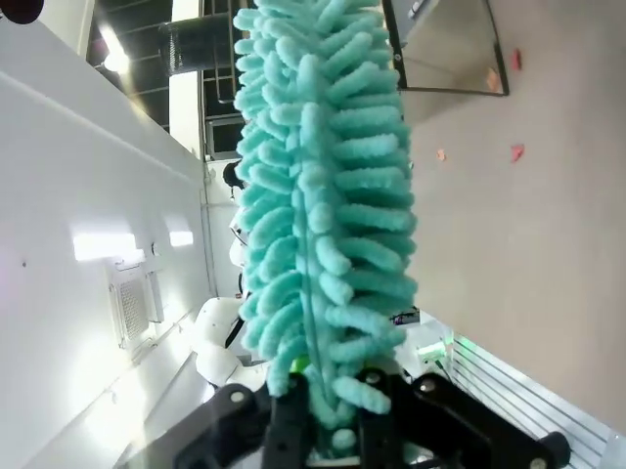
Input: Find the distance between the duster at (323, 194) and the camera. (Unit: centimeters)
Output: 11.4 centimeters.
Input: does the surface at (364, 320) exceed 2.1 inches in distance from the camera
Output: Yep.
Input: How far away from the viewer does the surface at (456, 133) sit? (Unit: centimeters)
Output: 54.2 centimeters.
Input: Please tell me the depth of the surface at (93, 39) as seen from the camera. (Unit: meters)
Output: 4.135 meters.
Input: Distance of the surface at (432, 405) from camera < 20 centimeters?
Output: Yep.
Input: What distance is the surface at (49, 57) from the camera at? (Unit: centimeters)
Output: 160.4 centimeters.
